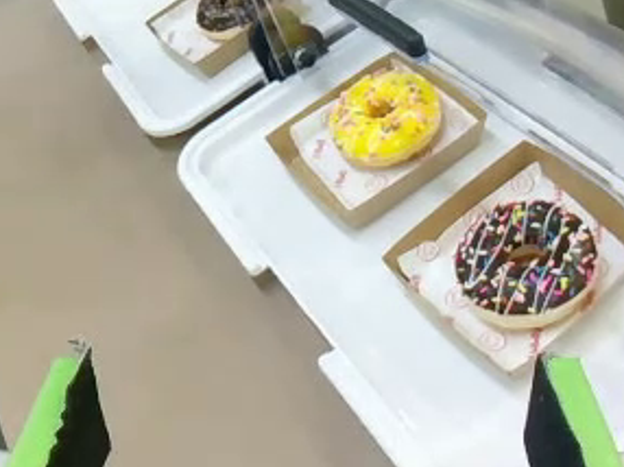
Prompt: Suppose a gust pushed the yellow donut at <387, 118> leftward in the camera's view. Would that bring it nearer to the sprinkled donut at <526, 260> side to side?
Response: no

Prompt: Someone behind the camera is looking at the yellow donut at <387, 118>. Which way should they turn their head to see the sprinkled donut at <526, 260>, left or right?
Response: right

